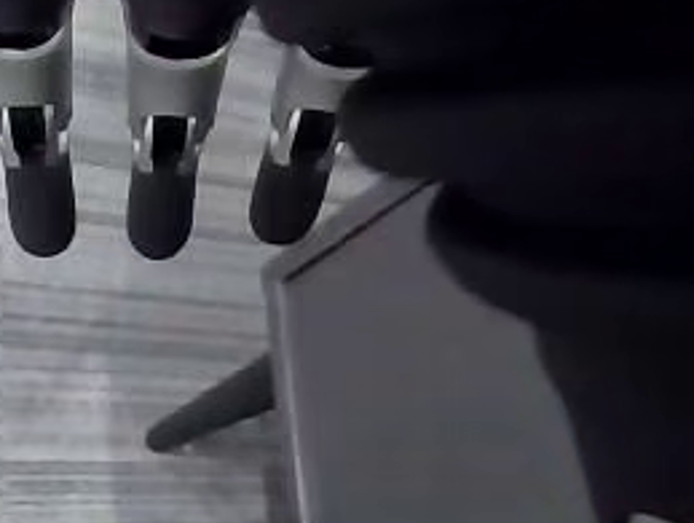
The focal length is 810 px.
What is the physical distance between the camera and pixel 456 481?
335 mm

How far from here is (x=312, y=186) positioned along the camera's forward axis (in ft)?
0.454

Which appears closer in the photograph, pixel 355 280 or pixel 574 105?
pixel 574 105

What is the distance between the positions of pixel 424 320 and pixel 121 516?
386 millimetres

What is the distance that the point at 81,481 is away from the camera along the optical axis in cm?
61.4

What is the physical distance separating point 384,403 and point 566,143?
1.077 ft

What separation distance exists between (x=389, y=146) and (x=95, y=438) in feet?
2.035

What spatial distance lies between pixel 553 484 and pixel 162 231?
0.198 metres

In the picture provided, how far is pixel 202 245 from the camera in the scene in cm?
75.6

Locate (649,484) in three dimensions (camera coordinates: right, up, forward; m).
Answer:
(0.024, -0.018, 0.070)

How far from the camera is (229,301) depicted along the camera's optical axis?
29.67 inches

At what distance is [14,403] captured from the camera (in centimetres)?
60.1

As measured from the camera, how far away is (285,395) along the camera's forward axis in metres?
0.447

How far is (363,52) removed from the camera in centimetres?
6.7

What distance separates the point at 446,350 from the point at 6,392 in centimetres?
40.2

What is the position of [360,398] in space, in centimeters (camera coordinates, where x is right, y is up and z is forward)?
(0.6, -6.7, 39.5)

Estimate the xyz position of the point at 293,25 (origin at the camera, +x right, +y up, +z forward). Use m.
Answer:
(-0.004, 0.018, 0.064)

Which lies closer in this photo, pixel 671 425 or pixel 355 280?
pixel 671 425

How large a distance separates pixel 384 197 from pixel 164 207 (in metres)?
0.252

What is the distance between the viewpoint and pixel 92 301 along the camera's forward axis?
0.668m
